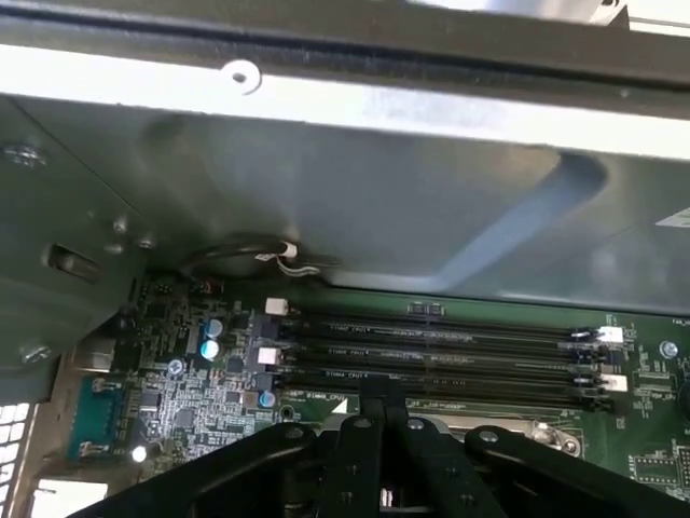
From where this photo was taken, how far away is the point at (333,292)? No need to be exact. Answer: Approximately 8 in
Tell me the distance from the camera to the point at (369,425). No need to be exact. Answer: Approximately 5 in
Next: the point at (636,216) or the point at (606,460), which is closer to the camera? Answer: The point at (636,216)
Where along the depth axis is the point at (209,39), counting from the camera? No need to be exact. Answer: Approximately 2 in
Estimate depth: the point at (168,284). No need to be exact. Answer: Approximately 8 in
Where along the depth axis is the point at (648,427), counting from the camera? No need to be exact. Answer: Approximately 8 in
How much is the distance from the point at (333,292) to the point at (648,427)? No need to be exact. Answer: Approximately 6 in
